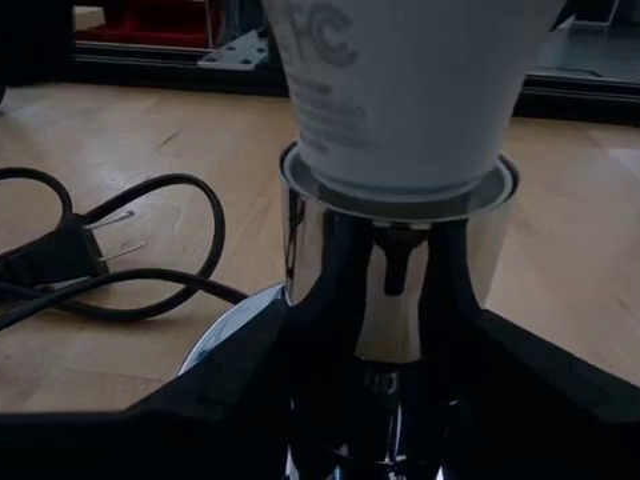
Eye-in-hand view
Of the spot at pixel (320, 116) and the spot at pixel (612, 102), the more remote from the camera is the spot at pixel (612, 102).
Along the camera's viewing axis, the spot at pixel (375, 82) is 5.2 cm out.
The spot at pixel (496, 288) appears at a camera distance of 17.4 cm.
Seen from the camera, the spot at pixel (80, 404) lies at a depth of 12.8 cm.
